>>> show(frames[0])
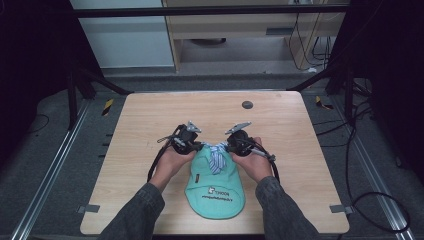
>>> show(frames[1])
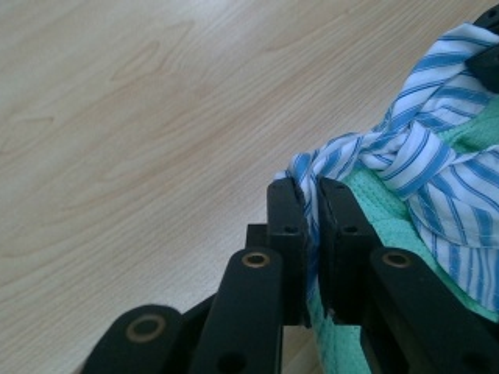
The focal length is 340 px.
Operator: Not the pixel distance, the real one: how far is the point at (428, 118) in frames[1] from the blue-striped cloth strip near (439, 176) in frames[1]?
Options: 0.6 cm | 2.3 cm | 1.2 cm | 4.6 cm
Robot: 2.3 cm
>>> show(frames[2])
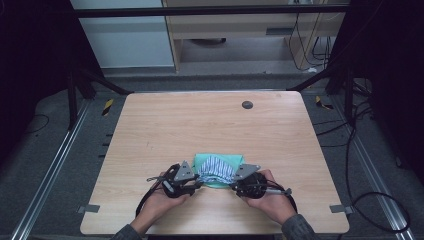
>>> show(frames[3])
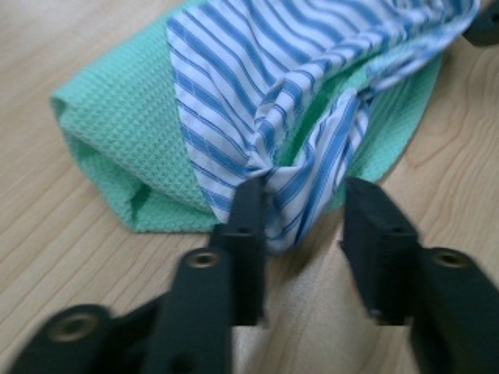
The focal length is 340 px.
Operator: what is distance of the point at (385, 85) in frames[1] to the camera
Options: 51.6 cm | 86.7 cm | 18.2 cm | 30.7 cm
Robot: 18.2 cm
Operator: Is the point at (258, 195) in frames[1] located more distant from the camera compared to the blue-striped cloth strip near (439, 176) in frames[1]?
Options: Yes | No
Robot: Yes
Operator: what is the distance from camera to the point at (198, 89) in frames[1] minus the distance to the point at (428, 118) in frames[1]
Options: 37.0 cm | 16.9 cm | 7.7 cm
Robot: 7.7 cm
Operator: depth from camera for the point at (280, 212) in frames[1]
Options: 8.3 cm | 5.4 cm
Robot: 8.3 cm
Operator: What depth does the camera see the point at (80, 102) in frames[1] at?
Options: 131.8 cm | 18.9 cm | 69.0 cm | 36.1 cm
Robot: 18.9 cm
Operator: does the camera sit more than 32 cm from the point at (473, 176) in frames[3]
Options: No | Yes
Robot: No
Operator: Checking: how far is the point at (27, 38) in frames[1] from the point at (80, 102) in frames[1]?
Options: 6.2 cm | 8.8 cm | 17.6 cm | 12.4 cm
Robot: 6.2 cm
